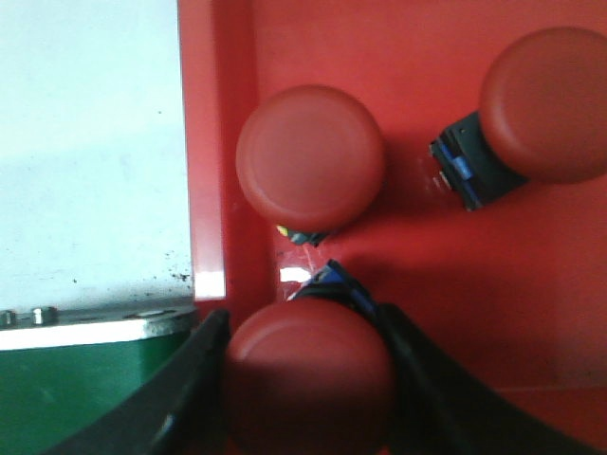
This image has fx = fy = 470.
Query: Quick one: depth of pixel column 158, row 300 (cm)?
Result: 19.8 centimetres.
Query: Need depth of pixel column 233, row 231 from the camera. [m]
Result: Somewhere near 0.169 metres.
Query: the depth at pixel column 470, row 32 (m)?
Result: Roughly 0.190 metres.
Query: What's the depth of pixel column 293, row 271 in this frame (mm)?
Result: 189 millimetres from the camera.
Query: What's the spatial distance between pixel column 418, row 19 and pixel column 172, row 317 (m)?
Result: Estimated: 0.151 metres.
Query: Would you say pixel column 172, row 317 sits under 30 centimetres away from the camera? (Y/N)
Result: Y
